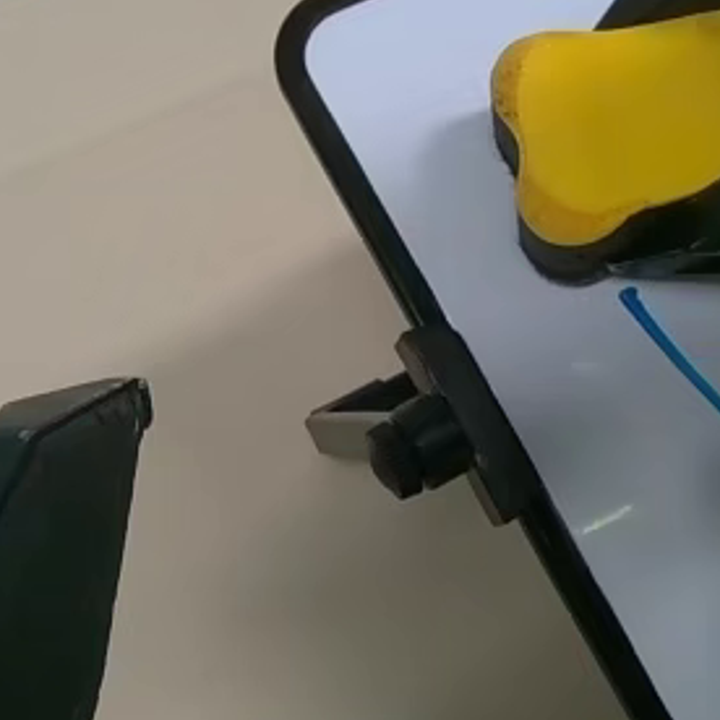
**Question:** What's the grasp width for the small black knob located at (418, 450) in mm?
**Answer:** ~16 millimeters

